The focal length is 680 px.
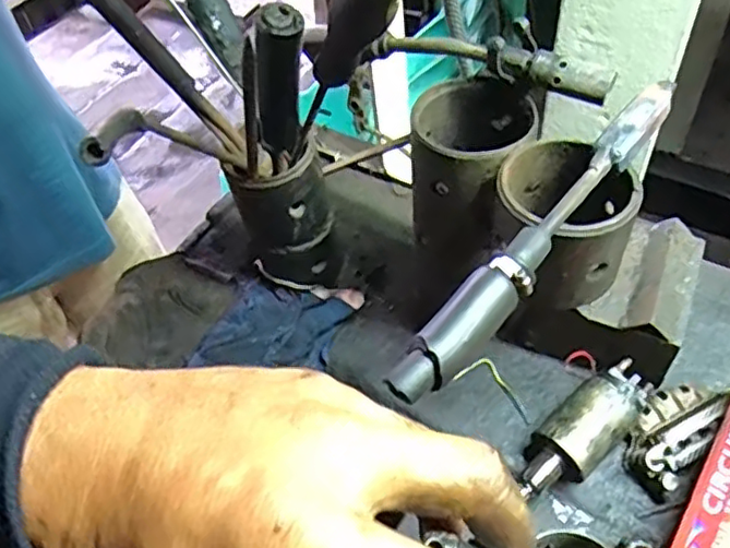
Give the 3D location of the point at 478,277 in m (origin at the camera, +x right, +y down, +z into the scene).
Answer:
(0.063, 0.002, 0.377)

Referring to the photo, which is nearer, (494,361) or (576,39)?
(494,361)

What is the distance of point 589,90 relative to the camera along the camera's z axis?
0.458 meters

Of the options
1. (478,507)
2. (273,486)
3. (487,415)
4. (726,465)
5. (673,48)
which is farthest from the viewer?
(673,48)

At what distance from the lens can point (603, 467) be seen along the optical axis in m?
0.544

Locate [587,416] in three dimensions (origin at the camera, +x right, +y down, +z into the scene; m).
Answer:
(0.171, 0.109, 0.521)

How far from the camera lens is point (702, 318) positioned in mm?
625

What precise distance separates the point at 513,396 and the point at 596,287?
17.3 cm

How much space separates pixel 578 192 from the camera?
414 mm

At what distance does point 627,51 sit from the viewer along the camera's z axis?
68.4cm

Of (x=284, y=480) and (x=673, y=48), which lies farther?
(x=673, y=48)

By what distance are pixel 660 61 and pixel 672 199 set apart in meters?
0.707

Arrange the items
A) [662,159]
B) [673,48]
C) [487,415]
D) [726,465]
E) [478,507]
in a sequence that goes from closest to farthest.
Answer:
[478,507]
[726,465]
[487,415]
[673,48]
[662,159]

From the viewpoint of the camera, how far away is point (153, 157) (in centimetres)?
246.9

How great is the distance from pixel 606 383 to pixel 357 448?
1.316 feet

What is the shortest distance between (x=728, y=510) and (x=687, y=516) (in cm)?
2.6

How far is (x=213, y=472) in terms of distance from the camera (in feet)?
0.576

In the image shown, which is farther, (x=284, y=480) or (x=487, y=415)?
(x=487, y=415)

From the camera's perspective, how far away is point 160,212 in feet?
6.831

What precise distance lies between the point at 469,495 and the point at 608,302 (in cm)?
40.5

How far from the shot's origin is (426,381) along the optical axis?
35.0 cm

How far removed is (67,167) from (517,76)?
504 millimetres

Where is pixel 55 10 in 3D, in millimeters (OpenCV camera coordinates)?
(-1069, -909, 2342)
